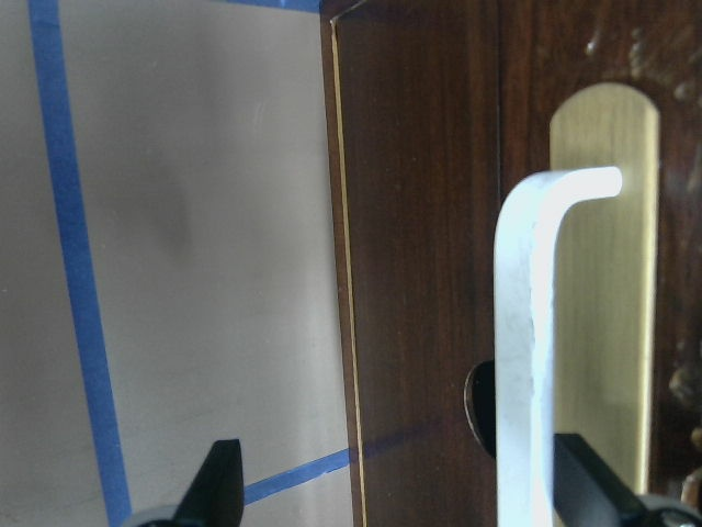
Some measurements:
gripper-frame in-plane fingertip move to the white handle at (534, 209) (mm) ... right 30 / up 75
